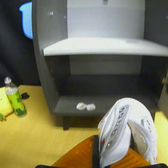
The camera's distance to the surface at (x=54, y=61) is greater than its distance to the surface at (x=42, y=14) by 96 mm.
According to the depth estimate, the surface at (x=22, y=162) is 267 mm from the camera.
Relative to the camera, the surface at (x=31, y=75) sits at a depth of 769 mm.
